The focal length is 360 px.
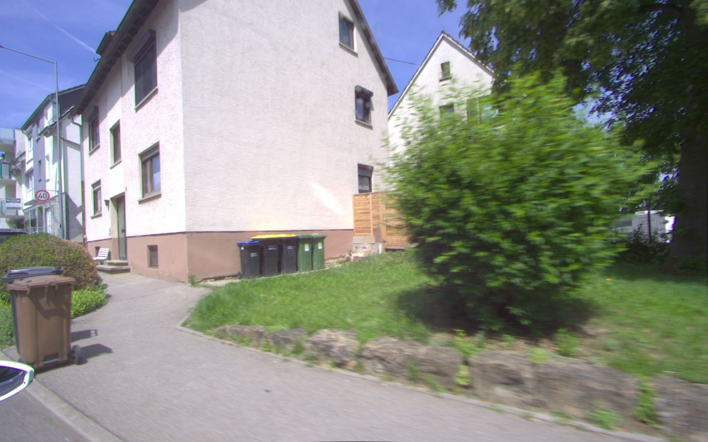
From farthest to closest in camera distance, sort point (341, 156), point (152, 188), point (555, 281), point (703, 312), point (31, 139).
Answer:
point (31, 139) → point (341, 156) → point (152, 188) → point (703, 312) → point (555, 281)

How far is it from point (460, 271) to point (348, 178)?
32.6ft

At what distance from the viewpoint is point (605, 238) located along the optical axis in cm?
334

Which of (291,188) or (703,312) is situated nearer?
(703,312)

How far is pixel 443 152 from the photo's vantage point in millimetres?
3825

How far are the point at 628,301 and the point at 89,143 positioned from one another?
2047 cm

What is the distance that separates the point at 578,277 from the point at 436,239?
1.32 meters

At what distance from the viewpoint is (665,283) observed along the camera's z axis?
6049mm

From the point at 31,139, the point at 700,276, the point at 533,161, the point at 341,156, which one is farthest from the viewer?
the point at 31,139

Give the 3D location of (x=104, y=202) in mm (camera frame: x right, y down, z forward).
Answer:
(-10091, -982, 14640)

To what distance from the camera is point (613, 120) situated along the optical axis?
11.9 ft

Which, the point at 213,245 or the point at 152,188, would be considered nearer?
the point at 213,245

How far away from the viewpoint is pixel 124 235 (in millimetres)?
13841

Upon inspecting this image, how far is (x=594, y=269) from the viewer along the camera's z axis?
328 cm

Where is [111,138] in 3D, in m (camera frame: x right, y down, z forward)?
(-9.21, -3.25, 13.72)

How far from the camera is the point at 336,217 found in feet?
41.5

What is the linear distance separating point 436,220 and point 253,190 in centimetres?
732

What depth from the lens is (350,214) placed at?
1321 centimetres

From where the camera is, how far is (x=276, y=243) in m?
9.69

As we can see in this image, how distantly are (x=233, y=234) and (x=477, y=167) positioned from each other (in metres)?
7.41

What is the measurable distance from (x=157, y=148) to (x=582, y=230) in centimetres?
1053

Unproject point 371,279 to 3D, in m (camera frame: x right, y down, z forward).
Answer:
(0.39, 1.10, 7.96)

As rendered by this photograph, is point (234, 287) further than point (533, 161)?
Yes
